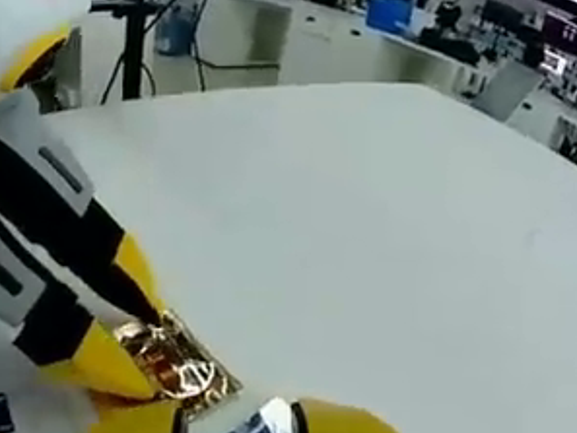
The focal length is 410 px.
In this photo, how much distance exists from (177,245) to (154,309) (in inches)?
3.21

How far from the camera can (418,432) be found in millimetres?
181

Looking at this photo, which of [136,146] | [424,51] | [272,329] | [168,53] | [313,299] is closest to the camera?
[272,329]

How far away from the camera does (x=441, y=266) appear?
0.312 m

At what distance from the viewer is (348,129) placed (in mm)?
548

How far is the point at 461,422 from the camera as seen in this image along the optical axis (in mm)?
189

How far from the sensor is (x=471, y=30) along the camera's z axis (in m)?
4.564

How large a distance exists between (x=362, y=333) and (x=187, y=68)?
3441mm

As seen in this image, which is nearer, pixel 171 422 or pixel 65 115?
pixel 171 422

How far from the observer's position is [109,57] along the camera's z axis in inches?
69.39

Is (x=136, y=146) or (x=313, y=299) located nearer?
(x=313, y=299)

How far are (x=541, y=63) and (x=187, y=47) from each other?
3344mm

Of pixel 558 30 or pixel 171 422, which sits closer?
pixel 171 422

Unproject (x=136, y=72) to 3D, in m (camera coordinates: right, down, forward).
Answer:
(-0.272, -0.266, 0.684)

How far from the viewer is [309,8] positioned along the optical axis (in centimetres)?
283.6

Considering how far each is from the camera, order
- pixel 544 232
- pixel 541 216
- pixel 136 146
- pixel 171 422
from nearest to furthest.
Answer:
pixel 171 422 → pixel 136 146 → pixel 544 232 → pixel 541 216

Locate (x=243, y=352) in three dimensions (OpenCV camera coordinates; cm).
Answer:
(-2.2, 7.0, 20.4)

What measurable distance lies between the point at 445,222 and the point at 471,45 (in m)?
2.313

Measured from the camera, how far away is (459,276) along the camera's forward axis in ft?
1.003

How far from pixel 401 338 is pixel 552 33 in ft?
17.285

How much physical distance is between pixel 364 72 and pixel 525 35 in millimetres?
3233

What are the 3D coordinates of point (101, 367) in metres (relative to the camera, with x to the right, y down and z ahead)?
(-0.069, 0.058, 0.136)

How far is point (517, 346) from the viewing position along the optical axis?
24.8 cm
